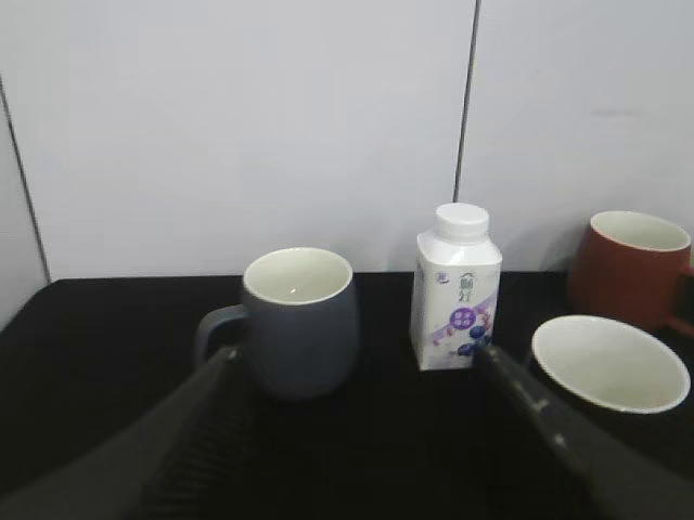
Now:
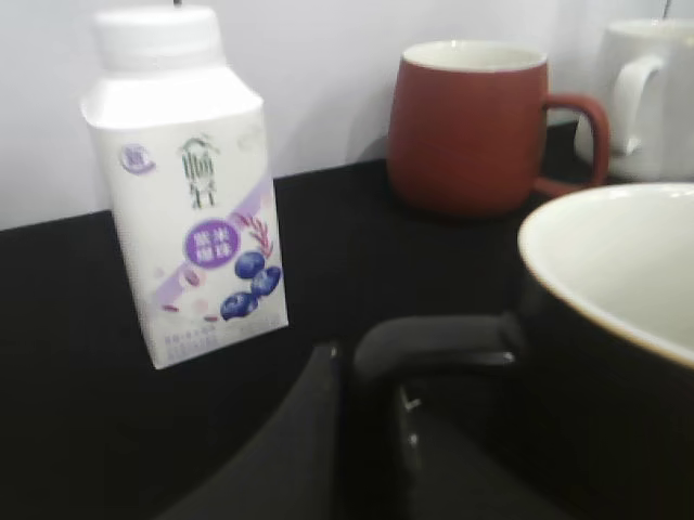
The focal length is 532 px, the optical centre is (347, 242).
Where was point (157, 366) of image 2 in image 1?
[421, 368]
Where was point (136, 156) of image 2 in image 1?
[442, 276]
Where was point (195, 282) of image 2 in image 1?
[450, 334]
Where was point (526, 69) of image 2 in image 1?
[671, 251]
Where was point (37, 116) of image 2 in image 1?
[371, 218]
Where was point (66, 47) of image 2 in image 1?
[396, 187]
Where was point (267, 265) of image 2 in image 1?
[485, 334]
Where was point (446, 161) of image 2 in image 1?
[605, 294]
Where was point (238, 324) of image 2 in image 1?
[463, 359]
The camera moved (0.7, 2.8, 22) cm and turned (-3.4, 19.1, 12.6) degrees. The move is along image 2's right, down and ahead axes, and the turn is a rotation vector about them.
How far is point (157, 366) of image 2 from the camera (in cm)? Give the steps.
Same point in image 1: (421, 368)
Lens distortion: small
Corrected for the turn = (421, 368) rotated by (3.4, -19.1, -12.6) degrees = (266, 336)
Disparity in x = 266 - 157 = 109 px
Pixels from centre = 266 - 347 = -81 px
Depth = (focal length × move right - pixels from centre × move ahead) / disparity = (532 × 0.7 - (-81) × 22) / 109 = (372.4 - (-1782)) / 109 = 2154.4 / 109 = 19.8 cm
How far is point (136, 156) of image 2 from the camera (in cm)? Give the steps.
Same point in image 1: (442, 276)
Lens distortion: small
Corrected for the turn = (442, 276) rotated by (3.4, -19.1, -12.6) degrees = (266, 242)
Disparity in x = 266 - 136 = 130 px
Pixels from centre = 266 - 347 = -81 px
Depth = (focal length × move right - pixels from centre × move ahead) / disparity = (532 × 0.7 - (-81) × 22) / 130 = (372.4 - (-1782)) / 130 = 2154.4 / 130 = 16.6 cm
